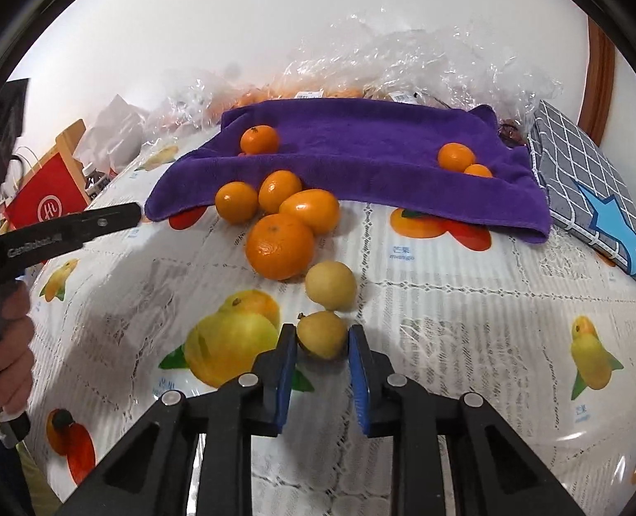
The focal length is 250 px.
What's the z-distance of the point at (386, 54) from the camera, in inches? Roughly 13.0 in.
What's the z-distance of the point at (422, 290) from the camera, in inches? Roughly 5.7 in.
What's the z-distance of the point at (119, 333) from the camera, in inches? Roughly 5.2 in.
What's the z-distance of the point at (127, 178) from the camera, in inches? Roughly 12.1 in.
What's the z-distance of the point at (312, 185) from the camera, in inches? Roughly 7.7 in.
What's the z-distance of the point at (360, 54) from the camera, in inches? Roughly 13.6 in.
